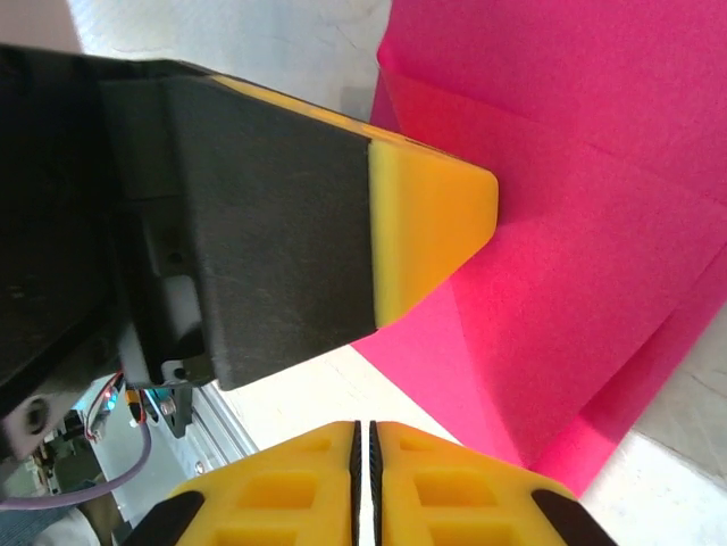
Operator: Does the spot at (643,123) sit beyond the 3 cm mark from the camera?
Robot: yep
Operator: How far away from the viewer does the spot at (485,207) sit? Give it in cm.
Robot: 9.9 cm or so.
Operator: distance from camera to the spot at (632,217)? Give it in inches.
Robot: Close to 3.3 in.
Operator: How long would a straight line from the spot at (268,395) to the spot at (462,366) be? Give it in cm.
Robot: I'd say 12.6 cm.
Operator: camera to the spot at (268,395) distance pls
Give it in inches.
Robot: Roughly 8.7 in.
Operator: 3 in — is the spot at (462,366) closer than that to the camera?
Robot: nope
